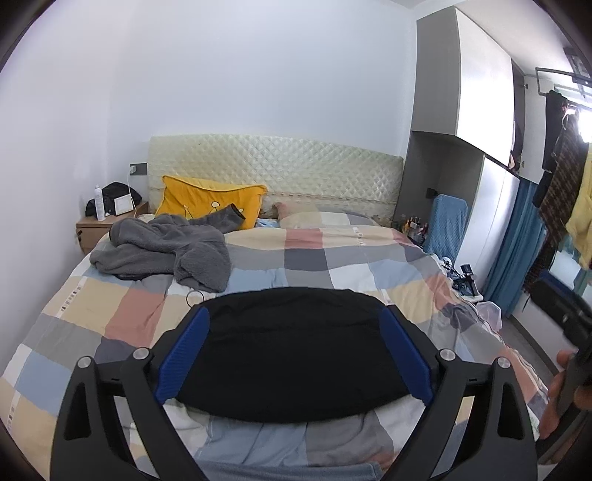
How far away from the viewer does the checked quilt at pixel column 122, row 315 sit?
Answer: 20.5 inches
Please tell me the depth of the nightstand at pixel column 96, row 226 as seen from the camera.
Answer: 38.7 inches
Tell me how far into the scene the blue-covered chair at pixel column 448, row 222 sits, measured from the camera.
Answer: 47.6 inches
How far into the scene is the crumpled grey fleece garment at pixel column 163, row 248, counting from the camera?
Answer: 30.2 inches
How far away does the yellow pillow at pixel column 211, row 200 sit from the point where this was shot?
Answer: 48.0 inches
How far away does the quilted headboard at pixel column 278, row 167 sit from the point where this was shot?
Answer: 52.7 inches
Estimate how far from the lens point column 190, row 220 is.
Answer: 42.1 inches
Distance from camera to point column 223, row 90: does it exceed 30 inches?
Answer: yes
